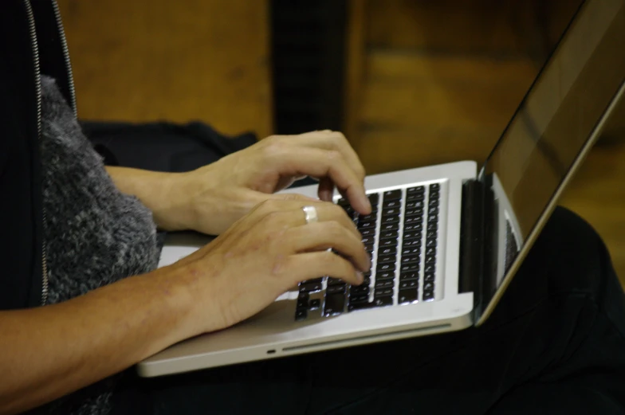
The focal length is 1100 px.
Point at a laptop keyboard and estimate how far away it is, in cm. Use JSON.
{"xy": [387, 256], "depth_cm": 81.9}
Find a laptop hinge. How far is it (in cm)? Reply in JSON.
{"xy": [471, 238], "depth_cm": 81.3}
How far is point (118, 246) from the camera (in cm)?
80.4
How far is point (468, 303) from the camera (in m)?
0.735
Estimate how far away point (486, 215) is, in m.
0.846
